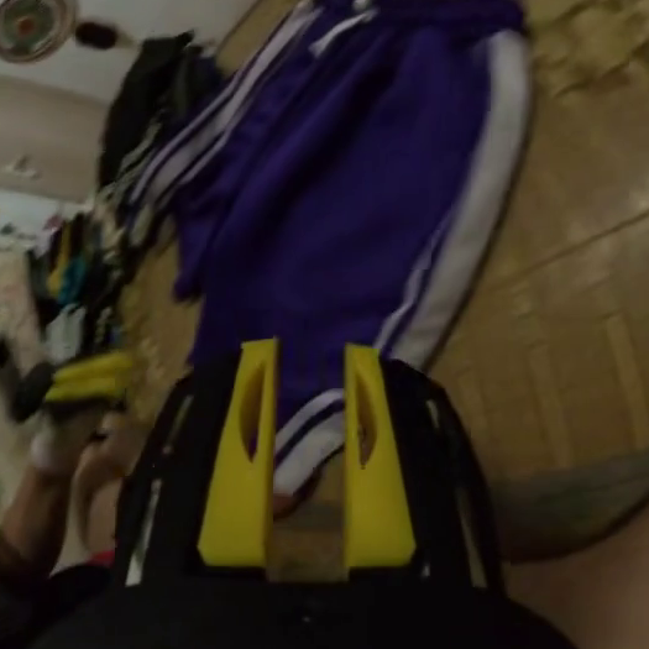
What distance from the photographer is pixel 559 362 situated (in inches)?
7.19

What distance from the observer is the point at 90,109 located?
6.054ft

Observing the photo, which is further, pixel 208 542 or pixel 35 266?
pixel 35 266

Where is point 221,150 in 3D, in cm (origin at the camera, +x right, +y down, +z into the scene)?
(-15.3, -26.6, 47.9)

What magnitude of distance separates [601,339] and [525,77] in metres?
0.197

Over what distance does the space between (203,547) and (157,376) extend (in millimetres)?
665

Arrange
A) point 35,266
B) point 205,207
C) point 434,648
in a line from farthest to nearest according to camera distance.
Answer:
point 35,266 > point 205,207 > point 434,648

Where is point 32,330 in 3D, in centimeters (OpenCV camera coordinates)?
(-124.6, -0.4, 117.0)

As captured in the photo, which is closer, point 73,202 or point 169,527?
point 169,527

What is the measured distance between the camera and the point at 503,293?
0.214 metres

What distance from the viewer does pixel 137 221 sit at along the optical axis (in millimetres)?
616

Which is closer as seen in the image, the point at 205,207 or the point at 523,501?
the point at 523,501

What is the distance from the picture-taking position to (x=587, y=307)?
174 mm

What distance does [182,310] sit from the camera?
57.8 cm

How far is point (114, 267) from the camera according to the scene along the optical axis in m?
0.913

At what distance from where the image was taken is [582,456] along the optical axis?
0.531 feet

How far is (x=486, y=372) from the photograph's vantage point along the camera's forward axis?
0.706 feet

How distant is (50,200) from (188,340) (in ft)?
5.862

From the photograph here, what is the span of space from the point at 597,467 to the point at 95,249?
3.764 feet

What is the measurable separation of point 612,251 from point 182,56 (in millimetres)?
749

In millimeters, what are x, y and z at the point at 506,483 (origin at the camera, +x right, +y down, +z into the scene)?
(119, 101, 191)

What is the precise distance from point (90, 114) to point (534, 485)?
9.429ft

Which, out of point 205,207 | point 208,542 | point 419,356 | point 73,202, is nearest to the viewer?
point 208,542
